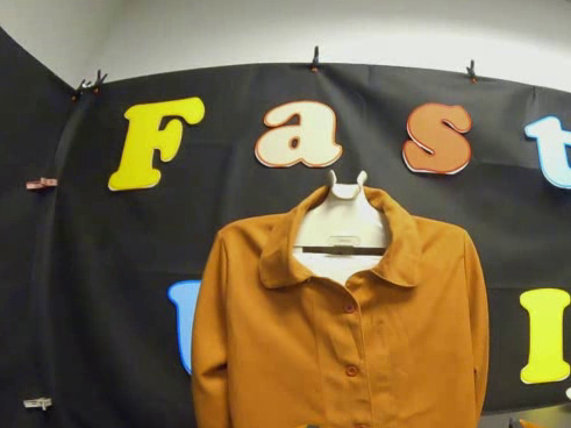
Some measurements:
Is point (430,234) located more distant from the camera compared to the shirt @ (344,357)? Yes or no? yes
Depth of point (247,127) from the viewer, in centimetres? The camera is 107.2 cm from point (247,127).
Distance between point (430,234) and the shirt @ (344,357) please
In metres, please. Around 0.241 m, point to point.
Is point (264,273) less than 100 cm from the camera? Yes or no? yes
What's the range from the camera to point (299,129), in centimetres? 105.3 cm or so.
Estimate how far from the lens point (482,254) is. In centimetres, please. Looks like 90.8 cm.
